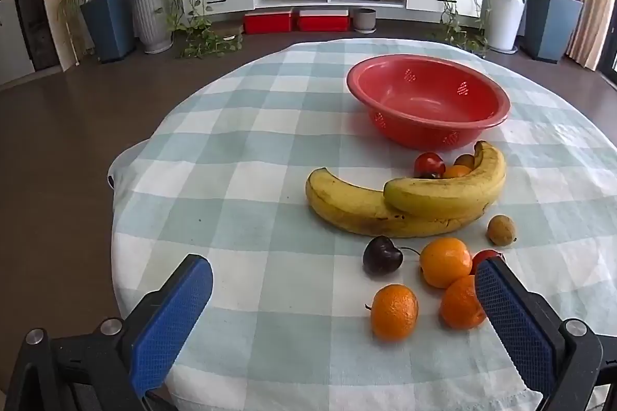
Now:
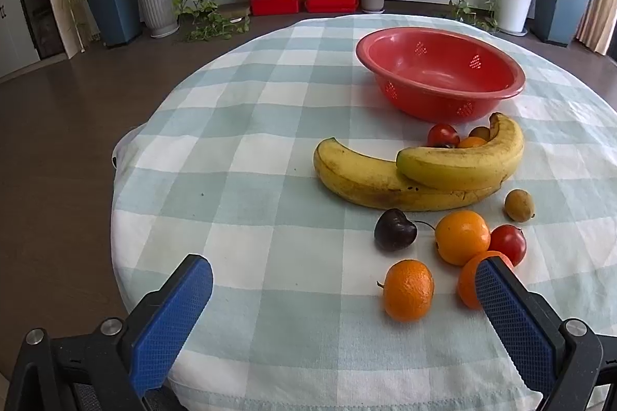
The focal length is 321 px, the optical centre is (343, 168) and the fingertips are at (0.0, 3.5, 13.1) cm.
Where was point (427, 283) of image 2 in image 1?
[411, 306]
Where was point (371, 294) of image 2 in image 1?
[360, 316]
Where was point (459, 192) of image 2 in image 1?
[443, 220]
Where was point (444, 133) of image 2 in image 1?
[430, 161]
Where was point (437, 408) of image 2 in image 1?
out of view
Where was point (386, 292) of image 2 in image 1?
[374, 314]
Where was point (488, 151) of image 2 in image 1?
[470, 181]
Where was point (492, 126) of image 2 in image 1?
[476, 155]
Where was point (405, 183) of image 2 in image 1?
[392, 212]
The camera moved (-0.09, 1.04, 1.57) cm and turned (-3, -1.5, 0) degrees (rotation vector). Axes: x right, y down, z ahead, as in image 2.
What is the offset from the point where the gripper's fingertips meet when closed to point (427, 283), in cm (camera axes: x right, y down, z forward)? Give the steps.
Match in image 1: (411, 306)
Lens distortion: too large to triangulate
Depth ~ 17.7 cm
Right of the camera ~ 5.0 cm
Down from the camera ~ 6.8 cm
Offset = (right, down, depth) - fingertips = (5.0, 6.8, 17.7) - (0.0, 3.5, 13.1) = (5.0, 3.3, 4.6) cm
Between the fingers? no
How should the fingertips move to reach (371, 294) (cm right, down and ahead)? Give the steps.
Match in image 1: (360, 316)
Lens distortion: small
Corrected for the turn = (360, 316) rotated by (3, 1.5, 0) degrees = (368, 296)
Shift in x = 368 - 371 = -3 px, too small to triangulate
Depth ~ 20.4 cm
Right of the camera ~ 1.9 cm
Down from the camera ~ 8.5 cm
Offset = (right, down, depth) - fingertips = (1.9, 8.5, 20.4) - (0.0, 3.5, 13.1) = (1.9, 5.0, 7.3) cm
Between the fingers? no
